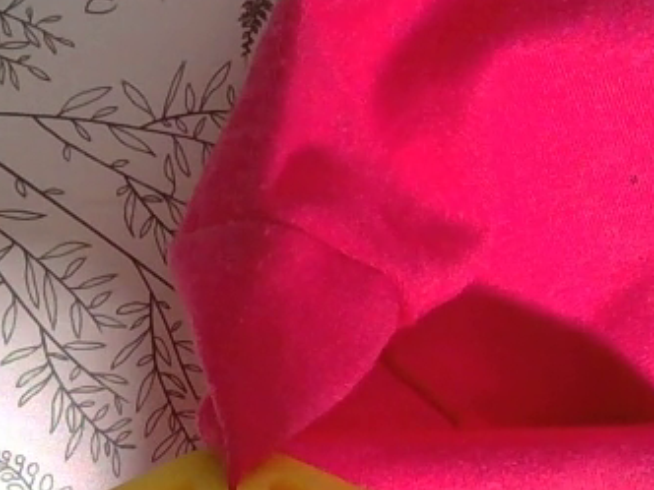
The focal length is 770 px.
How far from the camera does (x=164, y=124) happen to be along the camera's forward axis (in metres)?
0.13

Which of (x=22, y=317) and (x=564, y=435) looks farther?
(x=564, y=435)

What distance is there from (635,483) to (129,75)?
0.12 metres

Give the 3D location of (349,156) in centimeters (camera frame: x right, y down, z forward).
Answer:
(0.4, -1.5, 13.3)

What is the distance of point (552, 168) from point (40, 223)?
0.10m

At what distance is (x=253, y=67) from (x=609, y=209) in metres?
0.08

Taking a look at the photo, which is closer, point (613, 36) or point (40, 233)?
point (40, 233)

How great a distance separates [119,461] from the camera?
0.14 m

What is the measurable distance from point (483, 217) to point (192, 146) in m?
0.06

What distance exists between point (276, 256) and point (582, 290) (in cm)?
7.3

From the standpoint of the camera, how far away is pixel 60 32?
118 mm

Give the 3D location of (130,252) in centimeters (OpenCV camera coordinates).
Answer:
(-3.4, 0.1, 13.0)

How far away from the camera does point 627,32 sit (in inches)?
5.72

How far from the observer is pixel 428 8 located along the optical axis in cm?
13.6

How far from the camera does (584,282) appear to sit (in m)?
0.16

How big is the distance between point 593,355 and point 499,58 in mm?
67

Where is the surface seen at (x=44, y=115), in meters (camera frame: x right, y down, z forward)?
(-0.046, -0.021, 0.119)

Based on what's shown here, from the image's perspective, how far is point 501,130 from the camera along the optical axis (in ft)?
0.47

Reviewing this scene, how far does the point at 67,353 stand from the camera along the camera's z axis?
0.420 ft

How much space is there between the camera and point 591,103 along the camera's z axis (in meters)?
0.15

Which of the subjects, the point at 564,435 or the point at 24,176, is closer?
the point at 24,176
